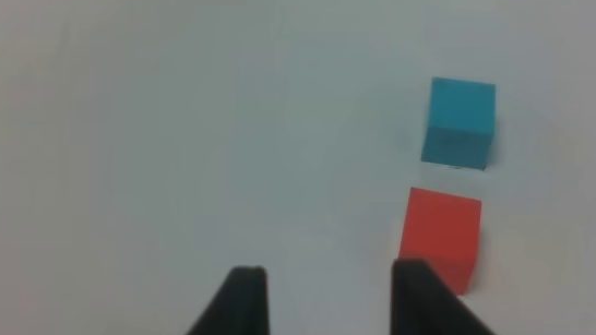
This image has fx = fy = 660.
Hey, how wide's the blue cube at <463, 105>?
~40 mm.
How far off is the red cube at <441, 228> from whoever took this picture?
~355 mm.
